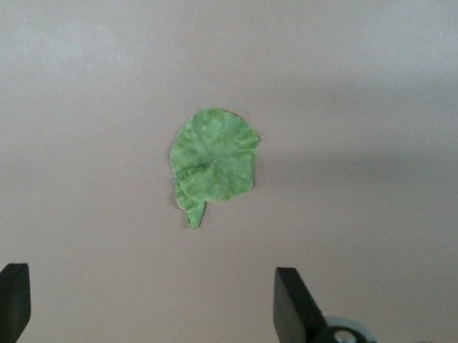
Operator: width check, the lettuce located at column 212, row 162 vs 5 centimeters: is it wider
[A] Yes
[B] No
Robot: [A] Yes
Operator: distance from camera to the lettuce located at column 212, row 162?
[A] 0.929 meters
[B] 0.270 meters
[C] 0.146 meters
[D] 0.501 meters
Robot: [D] 0.501 meters
